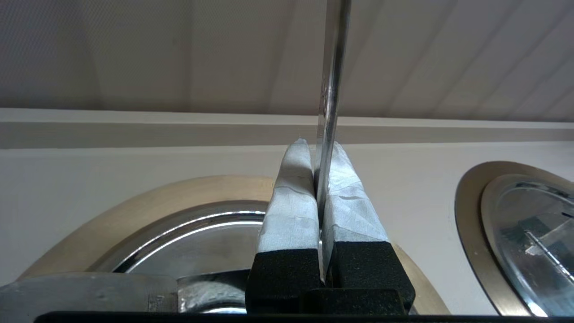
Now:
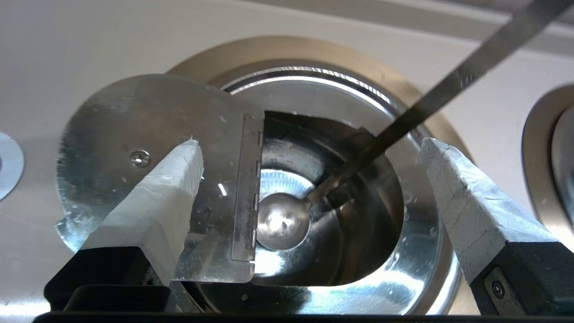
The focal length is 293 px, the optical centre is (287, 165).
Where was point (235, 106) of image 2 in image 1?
[135, 286]
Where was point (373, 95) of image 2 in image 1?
hidden
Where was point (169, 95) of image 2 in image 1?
[28, 307]
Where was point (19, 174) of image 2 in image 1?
out of view
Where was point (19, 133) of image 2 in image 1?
out of view
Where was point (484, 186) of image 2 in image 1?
on the gripper
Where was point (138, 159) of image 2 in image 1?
out of view
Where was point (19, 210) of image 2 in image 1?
out of view
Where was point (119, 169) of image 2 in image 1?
out of view
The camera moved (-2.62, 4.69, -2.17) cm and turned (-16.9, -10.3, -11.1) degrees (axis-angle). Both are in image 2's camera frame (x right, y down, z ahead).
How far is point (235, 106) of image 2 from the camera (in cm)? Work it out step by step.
Same point in image 1: (135, 286)
Lens distortion: small
Corrected for the turn = (135, 286) rotated by (16.9, 10.3, 11.1) degrees = (194, 167)
Parallax in y = 167 - 106 = 61 px
Pixels from centre = 167 - 165 = 2 px
Depth = (focal length * move down - pixels from centre * move ahead) / parallax = (293 * 4.69 - 2 * (-2.17)) / 61 = (1374.17 - (-4.34)) / 61 = 1378.51 / 61 = 22.6 cm
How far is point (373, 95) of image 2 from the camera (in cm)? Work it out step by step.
Same point in image 1: hidden, so can't triangulate
Estimated depth: about 27.4 cm
